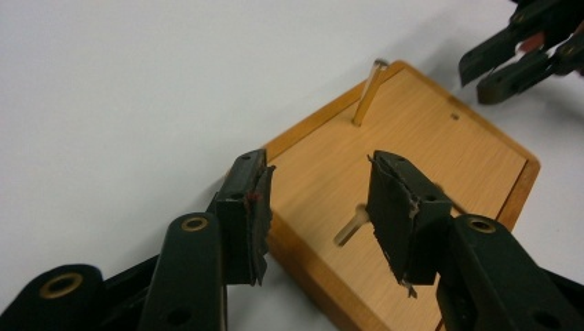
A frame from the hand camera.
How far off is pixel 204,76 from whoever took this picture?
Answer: 20 cm
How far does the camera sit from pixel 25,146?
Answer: 15 cm
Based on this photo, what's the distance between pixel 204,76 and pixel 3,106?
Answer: 11 cm
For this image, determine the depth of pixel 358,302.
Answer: 12 cm
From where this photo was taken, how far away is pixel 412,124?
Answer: 19 cm
